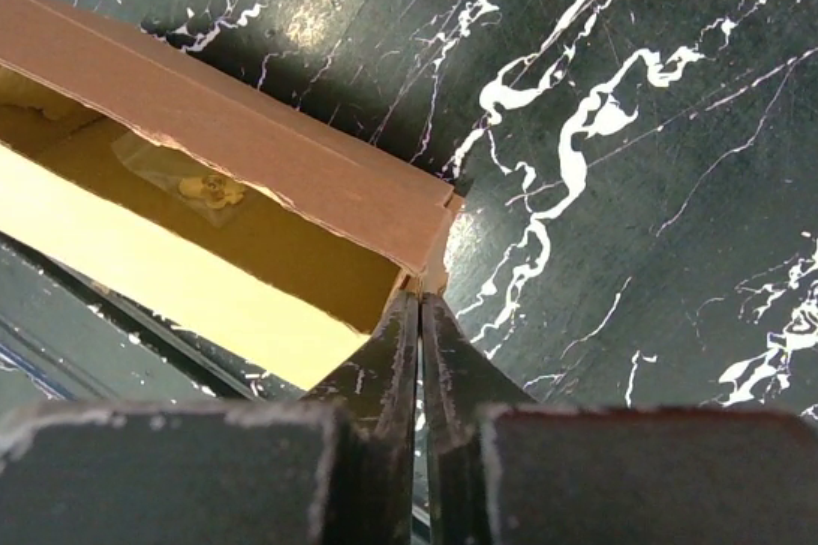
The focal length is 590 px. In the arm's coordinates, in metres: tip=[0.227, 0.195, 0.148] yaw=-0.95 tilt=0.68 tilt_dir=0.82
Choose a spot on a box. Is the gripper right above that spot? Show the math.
Box: pixel (54, 181)
Going straight down, the gripper lands at: (471, 214)
Gap right in the picture ≈ -0.114 m
Gap up in the picture ≈ 0.028 m
Picture right, in the arm's axes = (cos(yaw), sin(yaw)) = (cos(-0.95), sin(-0.95)) = (0.582, -0.813)
Picture up, in the arm's axes = (-sin(yaw), cos(yaw)) = (0.813, 0.582)
Move = gap right · picture right + gap up · picture up = -0.114 · (0.582, -0.813) + 0.028 · (0.813, 0.582) = (-0.044, 0.109) m
Goal = tip + move = (0.227, 0.195) + (-0.044, 0.109) = (0.183, 0.304) m
Distance to move = √((-0.044)² + 0.109²) = 0.118 m
Lined up (within 0.02 m)? 0.118 ≥ 0.02, so no
